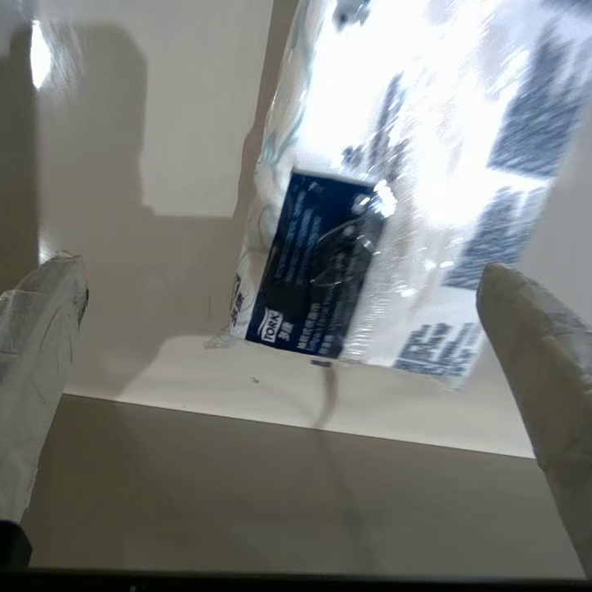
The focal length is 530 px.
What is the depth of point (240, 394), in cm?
27.0
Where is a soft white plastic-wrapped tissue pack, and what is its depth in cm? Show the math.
Position in the image: (437, 89)
Edge pixels: (265, 134), (546, 193)
Size in pixels = sqrt((546 - 265)^2 + (193 - 134)^2) = 287 px
Actual size: about 10.4 cm
Depth = focal length * actual size / size in pixels = 530 * 10.4 / 287 = 19.2 cm
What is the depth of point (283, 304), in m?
0.211
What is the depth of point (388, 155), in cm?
18.9
